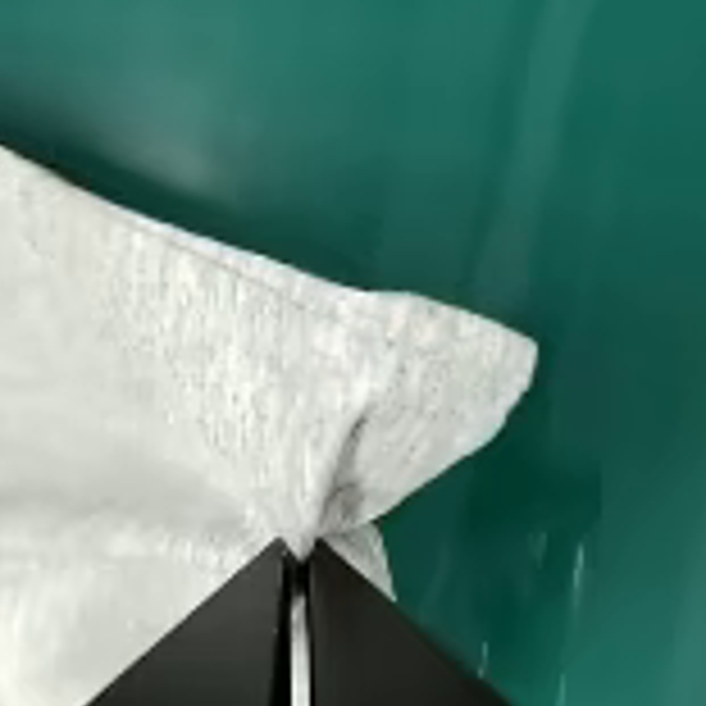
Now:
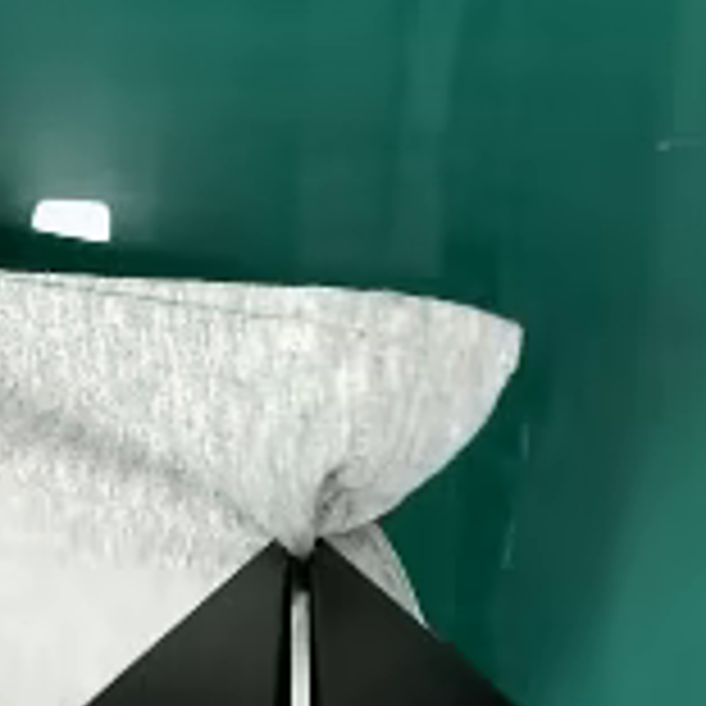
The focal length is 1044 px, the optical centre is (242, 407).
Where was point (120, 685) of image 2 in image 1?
on the gripper
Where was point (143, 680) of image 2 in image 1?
on the gripper
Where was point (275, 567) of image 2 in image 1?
on the gripper
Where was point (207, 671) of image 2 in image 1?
on the gripper
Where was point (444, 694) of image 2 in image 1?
on the gripper
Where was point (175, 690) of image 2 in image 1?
on the gripper
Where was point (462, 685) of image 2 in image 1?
on the gripper
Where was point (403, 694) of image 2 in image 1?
on the gripper
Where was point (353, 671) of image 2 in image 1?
on the gripper
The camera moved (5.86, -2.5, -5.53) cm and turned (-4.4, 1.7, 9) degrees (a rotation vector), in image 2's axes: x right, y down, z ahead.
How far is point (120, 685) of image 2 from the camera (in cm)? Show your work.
Match in image 1: it moves with the camera, so can't triangulate
Depth by eye ≈ 11.4 cm
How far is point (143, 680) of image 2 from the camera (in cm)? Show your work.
Match in image 1: it moves with the camera, so can't triangulate
Depth by eye ≈ 11.6 cm
